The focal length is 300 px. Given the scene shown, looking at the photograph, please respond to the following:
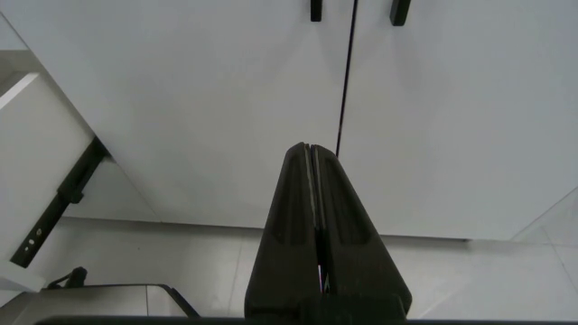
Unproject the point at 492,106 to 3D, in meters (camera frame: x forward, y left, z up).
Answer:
(0.406, -0.278, 0.082)

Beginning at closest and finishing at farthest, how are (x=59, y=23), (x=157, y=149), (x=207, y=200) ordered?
(x=59, y=23) → (x=157, y=149) → (x=207, y=200)

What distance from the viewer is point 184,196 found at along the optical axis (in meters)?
0.611

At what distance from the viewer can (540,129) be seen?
0.436 m

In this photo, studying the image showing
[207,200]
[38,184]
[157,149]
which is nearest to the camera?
[38,184]

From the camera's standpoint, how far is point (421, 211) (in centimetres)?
63.3

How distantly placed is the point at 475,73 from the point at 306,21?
0.221m

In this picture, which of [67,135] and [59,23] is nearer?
[59,23]

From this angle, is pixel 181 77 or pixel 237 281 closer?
pixel 181 77

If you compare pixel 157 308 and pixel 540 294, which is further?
pixel 540 294

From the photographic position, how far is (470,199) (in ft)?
1.931

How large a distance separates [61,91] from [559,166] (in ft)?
2.591

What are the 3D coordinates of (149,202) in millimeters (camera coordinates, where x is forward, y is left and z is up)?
(637, 303, -81)

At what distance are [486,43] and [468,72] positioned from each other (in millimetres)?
38

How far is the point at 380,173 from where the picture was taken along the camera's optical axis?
533 mm

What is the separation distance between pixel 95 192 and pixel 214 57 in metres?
0.447

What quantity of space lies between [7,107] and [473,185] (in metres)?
0.722

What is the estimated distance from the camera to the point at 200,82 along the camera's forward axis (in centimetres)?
38.8

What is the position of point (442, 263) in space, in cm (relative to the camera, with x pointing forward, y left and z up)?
(70.8, -36.5, -23.4)

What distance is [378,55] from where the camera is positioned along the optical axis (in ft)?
1.154

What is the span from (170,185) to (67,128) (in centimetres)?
19.5

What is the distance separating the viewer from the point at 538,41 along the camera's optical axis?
1.090ft

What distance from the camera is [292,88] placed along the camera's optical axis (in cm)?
39.2
